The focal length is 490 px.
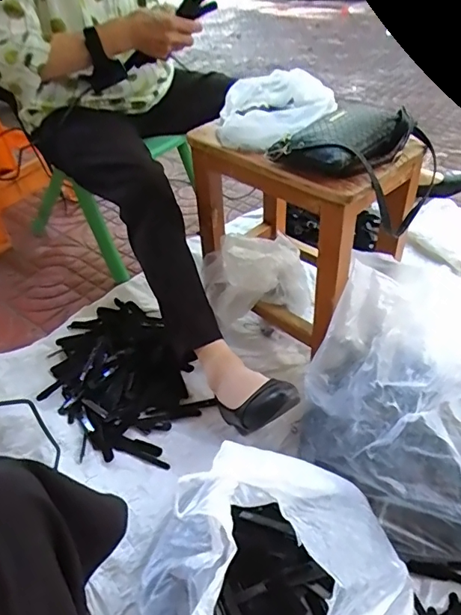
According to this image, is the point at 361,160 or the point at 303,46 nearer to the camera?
the point at 361,160

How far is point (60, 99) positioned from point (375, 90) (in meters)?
1.287

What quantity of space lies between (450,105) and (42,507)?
173.3 cm

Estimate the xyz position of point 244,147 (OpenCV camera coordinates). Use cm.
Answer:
(2.1, -23.9, 72.7)

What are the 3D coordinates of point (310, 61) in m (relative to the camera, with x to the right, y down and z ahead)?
(0.343, -1.049, 2.076)

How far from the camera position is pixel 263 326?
95.0 cm

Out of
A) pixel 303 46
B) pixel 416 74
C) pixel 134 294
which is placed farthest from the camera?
pixel 303 46

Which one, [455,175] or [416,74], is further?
[416,74]

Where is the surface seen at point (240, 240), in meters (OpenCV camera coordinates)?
(0.018, -0.117, 0.853)

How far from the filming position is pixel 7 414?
84.2cm

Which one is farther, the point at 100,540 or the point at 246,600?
the point at 246,600

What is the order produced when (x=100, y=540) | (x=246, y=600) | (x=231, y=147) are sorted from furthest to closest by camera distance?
(x=231, y=147)
(x=246, y=600)
(x=100, y=540)

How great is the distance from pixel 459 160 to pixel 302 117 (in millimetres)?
909

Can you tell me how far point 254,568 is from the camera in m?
0.549

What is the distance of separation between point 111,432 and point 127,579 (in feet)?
0.752

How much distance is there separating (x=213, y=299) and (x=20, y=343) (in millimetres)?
439

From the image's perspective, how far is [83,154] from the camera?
2.986 feet

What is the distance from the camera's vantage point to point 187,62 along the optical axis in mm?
2033

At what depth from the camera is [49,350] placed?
942 millimetres

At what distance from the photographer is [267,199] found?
39.22 inches

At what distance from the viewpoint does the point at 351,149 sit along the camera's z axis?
2.033 ft

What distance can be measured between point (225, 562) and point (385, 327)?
406 mm

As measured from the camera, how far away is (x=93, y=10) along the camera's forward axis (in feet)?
2.818
